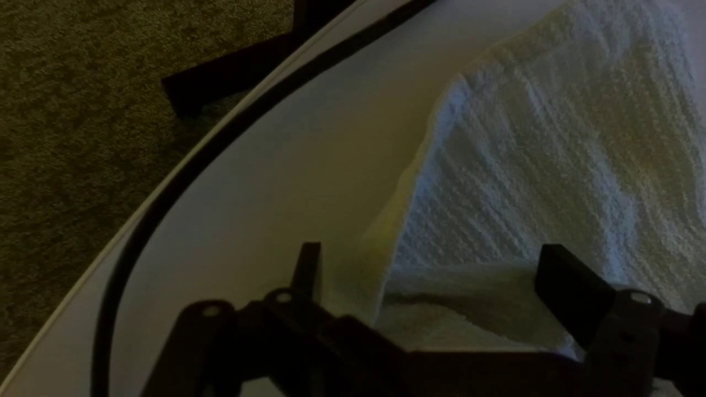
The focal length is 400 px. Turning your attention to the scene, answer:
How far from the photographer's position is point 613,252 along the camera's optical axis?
19.1cm

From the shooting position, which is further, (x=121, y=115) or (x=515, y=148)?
(x=121, y=115)

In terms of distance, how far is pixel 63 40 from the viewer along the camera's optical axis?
815 mm

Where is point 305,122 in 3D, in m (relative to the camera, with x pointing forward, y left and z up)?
(0.173, 0.021, 0.034)

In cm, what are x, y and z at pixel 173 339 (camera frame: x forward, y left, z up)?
(9.6, 4.3, -3.3)

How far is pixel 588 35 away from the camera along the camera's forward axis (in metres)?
0.179

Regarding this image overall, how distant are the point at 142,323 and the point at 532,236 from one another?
17.1 cm

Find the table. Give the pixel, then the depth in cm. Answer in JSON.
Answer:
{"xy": [331, 182], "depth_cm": 17.6}

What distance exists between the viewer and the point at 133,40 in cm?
83.3

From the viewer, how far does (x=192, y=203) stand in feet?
0.547

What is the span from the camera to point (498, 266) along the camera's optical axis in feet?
0.578

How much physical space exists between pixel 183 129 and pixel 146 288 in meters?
0.761

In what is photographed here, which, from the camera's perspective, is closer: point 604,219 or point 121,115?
point 604,219

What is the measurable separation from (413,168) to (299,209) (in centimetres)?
5.2

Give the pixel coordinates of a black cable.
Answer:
(181,171)

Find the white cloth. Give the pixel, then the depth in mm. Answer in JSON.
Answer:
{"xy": [551, 165], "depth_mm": 181}

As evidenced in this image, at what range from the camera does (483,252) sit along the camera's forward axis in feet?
0.585

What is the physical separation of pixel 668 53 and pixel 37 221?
1014mm

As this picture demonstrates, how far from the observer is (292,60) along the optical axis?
0.167m

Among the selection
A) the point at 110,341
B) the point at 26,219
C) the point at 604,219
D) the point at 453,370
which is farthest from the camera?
the point at 26,219
